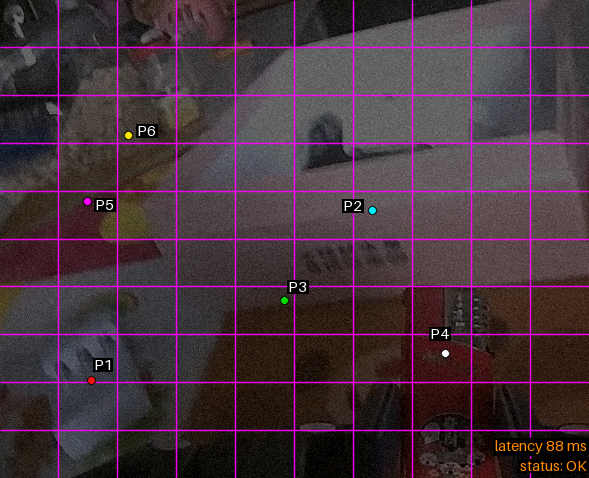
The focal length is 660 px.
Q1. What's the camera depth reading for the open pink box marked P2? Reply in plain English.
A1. Looks like 26.8 cm.

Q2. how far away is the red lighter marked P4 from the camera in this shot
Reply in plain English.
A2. The camera is 12.2 cm from the red lighter marked P4.

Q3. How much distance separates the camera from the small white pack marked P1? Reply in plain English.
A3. It's roughly 32.0 cm from the lens.

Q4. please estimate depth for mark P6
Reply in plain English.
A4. I'd estimate 87.5 cm.

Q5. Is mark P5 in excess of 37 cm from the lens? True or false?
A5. true

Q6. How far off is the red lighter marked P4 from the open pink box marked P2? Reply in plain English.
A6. Somewhere around 15.0 cm.

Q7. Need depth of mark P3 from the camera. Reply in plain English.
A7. 31.6 cm from the camera.

